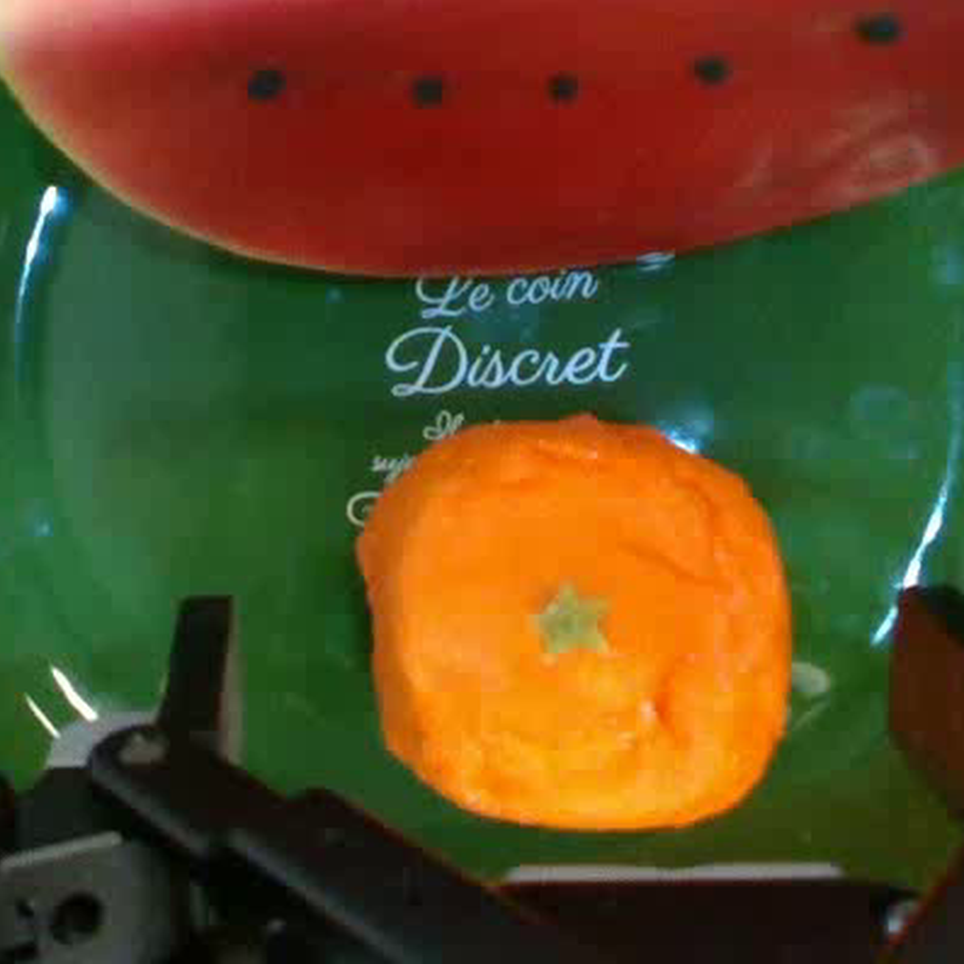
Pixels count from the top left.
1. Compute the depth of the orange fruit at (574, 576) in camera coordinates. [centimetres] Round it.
Approximately 19 cm.
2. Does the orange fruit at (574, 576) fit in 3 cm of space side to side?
No
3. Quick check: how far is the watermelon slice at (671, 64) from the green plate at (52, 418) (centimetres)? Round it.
It comes to 12 cm.
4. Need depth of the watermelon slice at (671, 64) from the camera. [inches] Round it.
Looks like 7 in.
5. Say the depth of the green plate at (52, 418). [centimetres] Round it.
Estimated at 25 cm.
